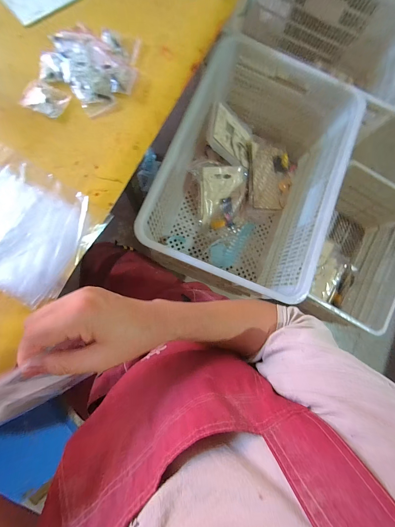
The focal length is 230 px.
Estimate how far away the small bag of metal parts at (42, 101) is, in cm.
42.3
